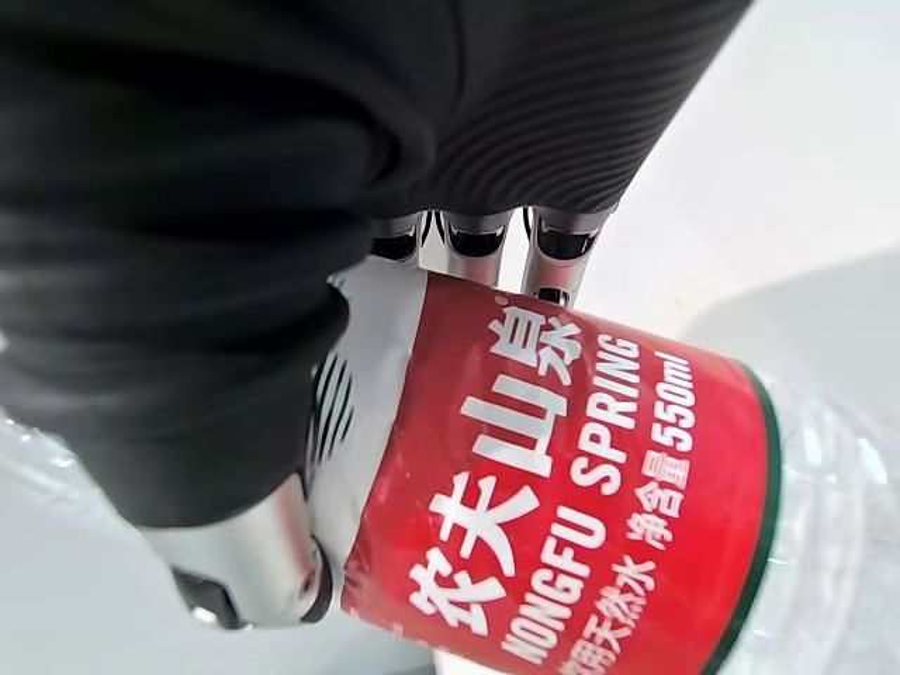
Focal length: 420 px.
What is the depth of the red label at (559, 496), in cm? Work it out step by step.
Actual size ≈ 7.7 cm
Edges: (388, 447), (752, 553)
Size in pixels = √((752 - 388)² + (553 - 447)²) = 379 px
Distance from the camera = focal length · actual size / size in pixels = 420 · 7.7 / 379 = 8.5 cm
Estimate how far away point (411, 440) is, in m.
0.089
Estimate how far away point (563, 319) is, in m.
0.095
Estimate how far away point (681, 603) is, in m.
0.085
